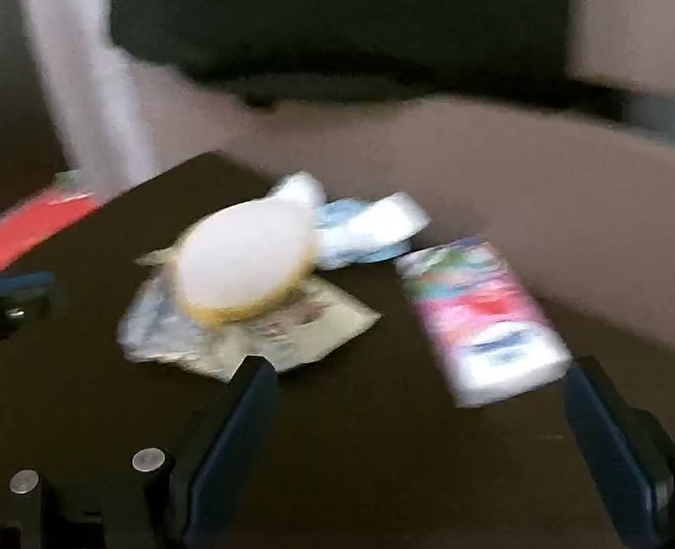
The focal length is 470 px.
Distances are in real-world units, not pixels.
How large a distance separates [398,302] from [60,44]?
0.752 metres

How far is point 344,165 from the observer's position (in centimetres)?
37.1

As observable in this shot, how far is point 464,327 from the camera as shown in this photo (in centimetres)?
23.6

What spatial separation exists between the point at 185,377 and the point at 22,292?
0.374ft

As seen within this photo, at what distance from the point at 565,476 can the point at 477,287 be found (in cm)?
11.3

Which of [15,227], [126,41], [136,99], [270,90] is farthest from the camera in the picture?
[15,227]

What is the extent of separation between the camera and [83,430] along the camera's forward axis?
25.0cm

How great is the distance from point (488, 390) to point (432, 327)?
0.174 feet

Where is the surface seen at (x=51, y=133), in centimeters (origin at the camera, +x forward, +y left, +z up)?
(183.7, 136.3, 60.3)

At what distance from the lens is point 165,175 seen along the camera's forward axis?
0.520m

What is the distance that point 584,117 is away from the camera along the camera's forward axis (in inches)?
8.25

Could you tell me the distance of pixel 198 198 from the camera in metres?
0.456

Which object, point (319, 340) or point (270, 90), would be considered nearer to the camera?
point (319, 340)

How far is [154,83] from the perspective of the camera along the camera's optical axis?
2.068 feet

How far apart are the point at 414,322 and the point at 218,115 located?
355 millimetres

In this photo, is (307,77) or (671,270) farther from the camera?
(307,77)

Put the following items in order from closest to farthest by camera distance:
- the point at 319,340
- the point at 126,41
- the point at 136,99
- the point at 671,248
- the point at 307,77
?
1. the point at 671,248
2. the point at 319,340
3. the point at 307,77
4. the point at 126,41
5. the point at 136,99

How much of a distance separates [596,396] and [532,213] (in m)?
0.186

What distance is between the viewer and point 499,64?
0.659 feet

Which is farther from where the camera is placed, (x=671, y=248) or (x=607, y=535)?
(x=671, y=248)

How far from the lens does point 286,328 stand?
0.936 feet

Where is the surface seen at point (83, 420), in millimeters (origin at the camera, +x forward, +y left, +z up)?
(257, 163, -93)

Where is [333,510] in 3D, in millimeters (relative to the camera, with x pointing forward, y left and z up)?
(196, 5, -107)
